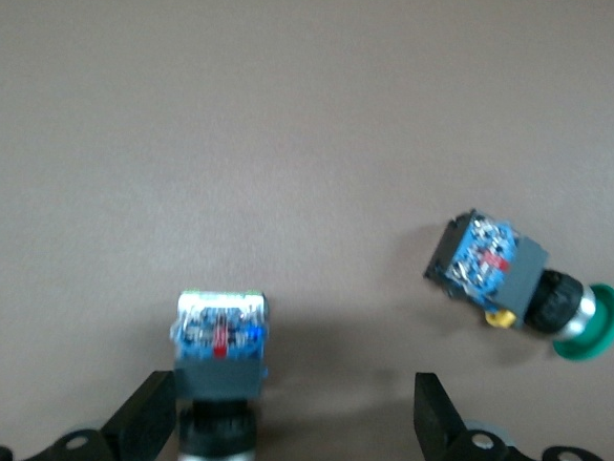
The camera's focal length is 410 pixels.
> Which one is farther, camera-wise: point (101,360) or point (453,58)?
Point (453,58)
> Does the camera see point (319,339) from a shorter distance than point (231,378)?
No
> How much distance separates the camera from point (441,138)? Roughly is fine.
20cm
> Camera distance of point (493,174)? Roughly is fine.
20cm
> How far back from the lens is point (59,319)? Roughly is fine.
18cm
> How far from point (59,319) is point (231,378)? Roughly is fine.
8cm
